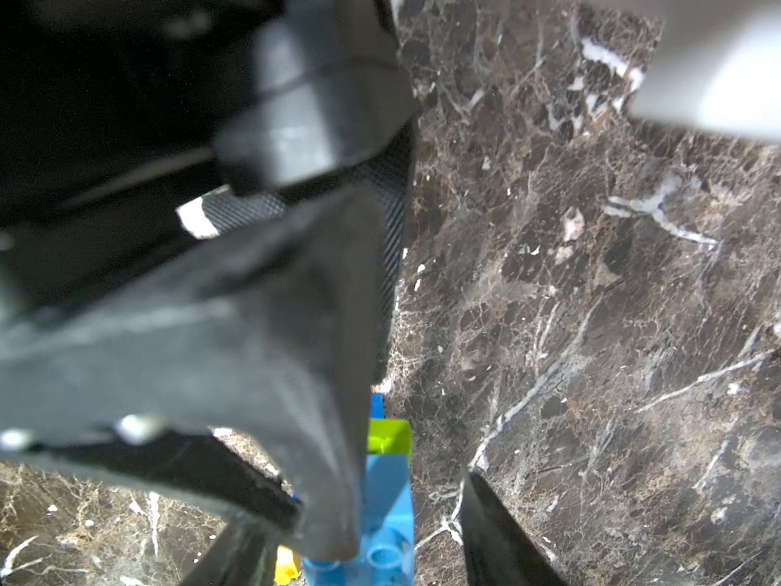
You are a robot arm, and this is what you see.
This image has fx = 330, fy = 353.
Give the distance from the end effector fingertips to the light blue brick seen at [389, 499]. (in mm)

9 mm

